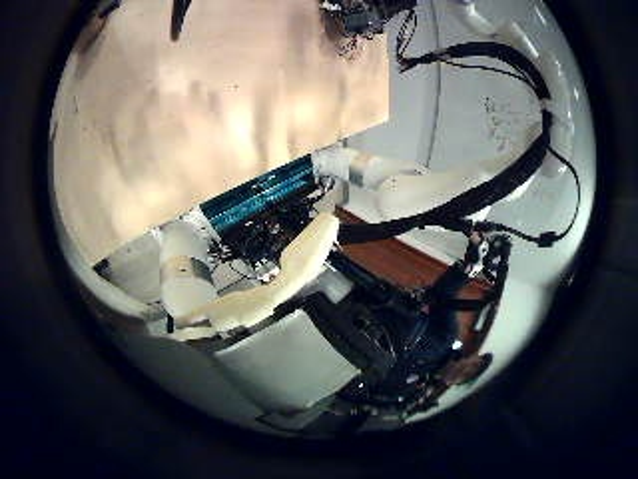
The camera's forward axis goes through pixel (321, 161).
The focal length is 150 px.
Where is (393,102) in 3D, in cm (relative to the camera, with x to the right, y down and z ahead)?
(55.1, -44.9, 103.8)

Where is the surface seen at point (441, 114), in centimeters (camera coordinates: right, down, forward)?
(79.3, -31.0, 80.0)

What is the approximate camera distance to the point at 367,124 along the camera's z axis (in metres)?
0.554

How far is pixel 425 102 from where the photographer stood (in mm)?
861

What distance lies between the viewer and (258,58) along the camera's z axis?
0.753 ft

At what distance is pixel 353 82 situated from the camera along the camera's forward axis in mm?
428

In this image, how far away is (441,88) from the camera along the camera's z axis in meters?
0.726

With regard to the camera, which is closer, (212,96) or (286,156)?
(212,96)

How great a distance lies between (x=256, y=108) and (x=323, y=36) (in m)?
0.247

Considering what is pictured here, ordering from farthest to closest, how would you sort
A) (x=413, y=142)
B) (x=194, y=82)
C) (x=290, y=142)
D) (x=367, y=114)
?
1. (x=413, y=142)
2. (x=367, y=114)
3. (x=290, y=142)
4. (x=194, y=82)

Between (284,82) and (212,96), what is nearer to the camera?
(212,96)

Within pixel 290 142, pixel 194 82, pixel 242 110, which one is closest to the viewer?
pixel 194 82

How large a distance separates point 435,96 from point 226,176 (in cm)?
116.6

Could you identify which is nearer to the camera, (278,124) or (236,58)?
(236,58)

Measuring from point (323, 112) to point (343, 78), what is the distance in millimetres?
123

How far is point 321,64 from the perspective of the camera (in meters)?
0.330

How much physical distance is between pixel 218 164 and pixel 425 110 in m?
1.170

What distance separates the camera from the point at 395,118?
42.64 inches

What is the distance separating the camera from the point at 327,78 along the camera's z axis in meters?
0.356

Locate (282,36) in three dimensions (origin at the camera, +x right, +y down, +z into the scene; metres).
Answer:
(-0.079, -0.250, 0.241)

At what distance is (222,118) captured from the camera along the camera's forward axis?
0.224m

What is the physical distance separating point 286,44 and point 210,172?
11.33 inches

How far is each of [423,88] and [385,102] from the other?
50.9 cm
